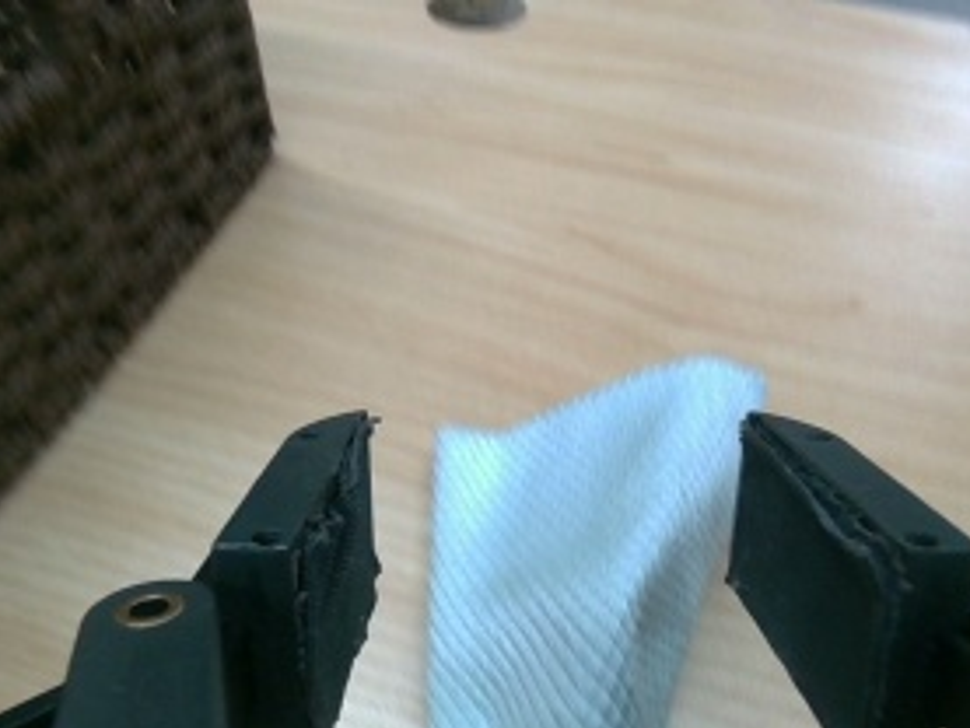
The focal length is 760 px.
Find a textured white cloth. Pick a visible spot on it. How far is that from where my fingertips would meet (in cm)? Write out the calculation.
Where the fingertips would meet: at (549, 463), depth ≈ 11.2 cm
Textured white cloth: at (586, 498), depth ≈ 16.8 cm
Forward = object depth - fingertip depth = 16.8 - 11.2 = 5.6 cm
Right of the fingertips ≈ 1.3 cm
Down from the fingertips ≈ 1.1 cm
Distance = √(forward² + right² + down²) = √(5.6² + 1.3² + 1.1²) = 5.9 cm
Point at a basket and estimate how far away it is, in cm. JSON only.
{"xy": [8, 148], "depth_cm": 17.2}
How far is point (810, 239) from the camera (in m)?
0.266
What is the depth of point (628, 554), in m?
0.147
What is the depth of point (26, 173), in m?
0.178
